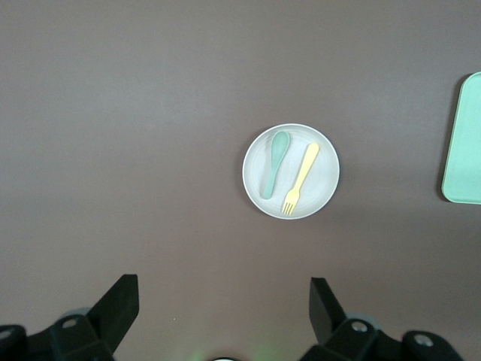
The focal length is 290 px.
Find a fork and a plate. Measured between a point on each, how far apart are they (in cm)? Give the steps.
Fork: pixel (300, 178), depth ~ 61.8 cm
Plate: pixel (325, 181), depth ~ 61.9 cm
Offset in the image plane ~ 5.4 cm
Depth offset = 61.9 - 61.8 = 0.1 cm
Distance = sqrt(offset in the image plane**2 + depth offset**2) = sqrt(5.4**2 + 0.1**2) = 5.4 cm
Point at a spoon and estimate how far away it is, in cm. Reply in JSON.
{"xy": [274, 165], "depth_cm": 61.0}
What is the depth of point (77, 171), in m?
0.638
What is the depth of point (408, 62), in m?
0.579
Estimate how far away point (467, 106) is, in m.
0.583
